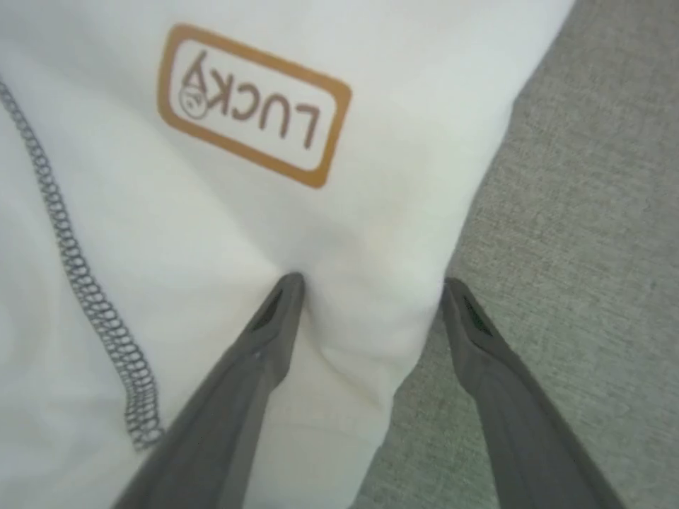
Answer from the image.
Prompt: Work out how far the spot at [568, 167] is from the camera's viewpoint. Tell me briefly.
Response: It's 0.091 m away.

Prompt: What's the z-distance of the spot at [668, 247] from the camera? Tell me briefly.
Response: It's 0.087 m away.

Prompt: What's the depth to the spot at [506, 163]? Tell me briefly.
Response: About 0.093 m.

